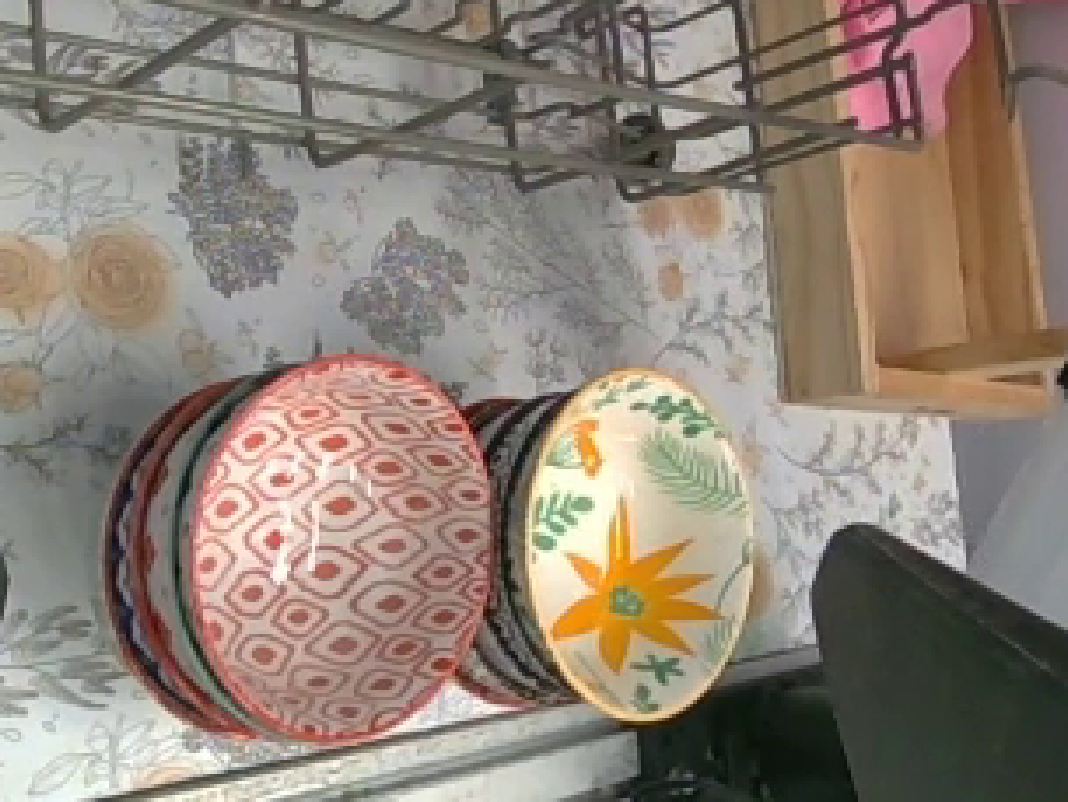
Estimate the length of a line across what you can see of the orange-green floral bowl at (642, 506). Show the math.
Actual size ≈ 12.4 cm
Opposite edges: (637, 369), (637, 723)
Apparent size = 723 - 369 = 354 px
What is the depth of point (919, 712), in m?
0.118
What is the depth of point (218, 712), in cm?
40.5
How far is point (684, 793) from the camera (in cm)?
64.8
